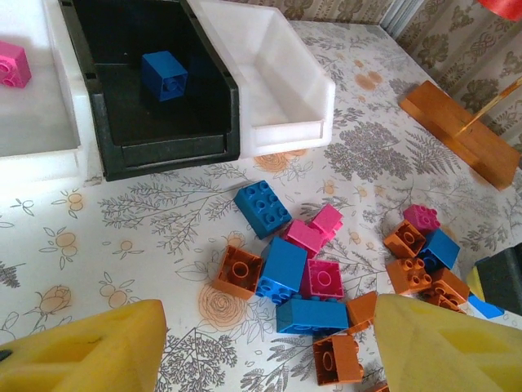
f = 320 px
Which has fewer pixel columns between it and the image's right edge: the pink lego at 15,73 or the blue lego at 312,316? The blue lego.
If this photo were rotated 90 degrees clockwise, would the small blue rectangular plastic brick at 265,212 end up above or below the pink lego at 15,73? Below.
